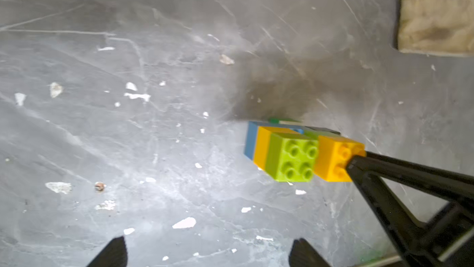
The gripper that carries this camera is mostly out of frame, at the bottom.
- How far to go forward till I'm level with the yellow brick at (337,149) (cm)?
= 8.9
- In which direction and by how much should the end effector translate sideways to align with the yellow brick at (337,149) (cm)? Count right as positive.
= 10.5
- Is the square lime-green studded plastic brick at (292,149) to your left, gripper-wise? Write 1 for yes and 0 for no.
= 0
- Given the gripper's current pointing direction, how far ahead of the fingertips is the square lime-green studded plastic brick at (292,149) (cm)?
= 9.1
